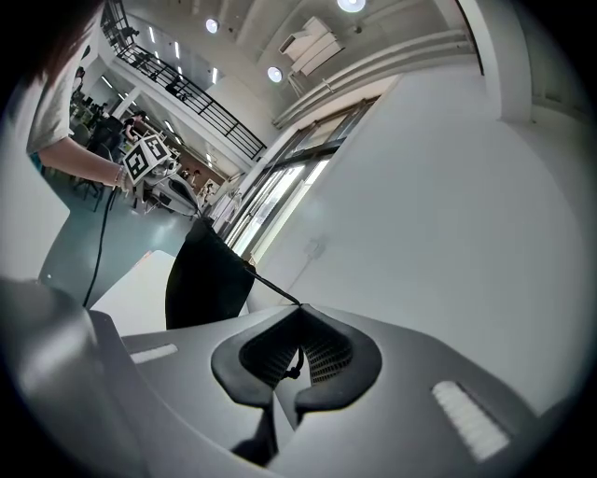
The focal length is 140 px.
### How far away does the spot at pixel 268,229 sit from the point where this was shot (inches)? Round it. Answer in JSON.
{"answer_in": 77}

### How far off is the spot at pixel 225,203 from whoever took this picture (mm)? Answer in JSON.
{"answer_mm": 3183}

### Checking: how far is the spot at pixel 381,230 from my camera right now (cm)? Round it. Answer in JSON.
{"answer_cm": 53}

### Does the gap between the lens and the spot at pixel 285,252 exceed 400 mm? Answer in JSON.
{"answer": true}

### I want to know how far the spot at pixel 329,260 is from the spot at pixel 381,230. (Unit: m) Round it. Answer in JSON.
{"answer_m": 0.26}

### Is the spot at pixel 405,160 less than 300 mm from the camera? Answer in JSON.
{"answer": false}

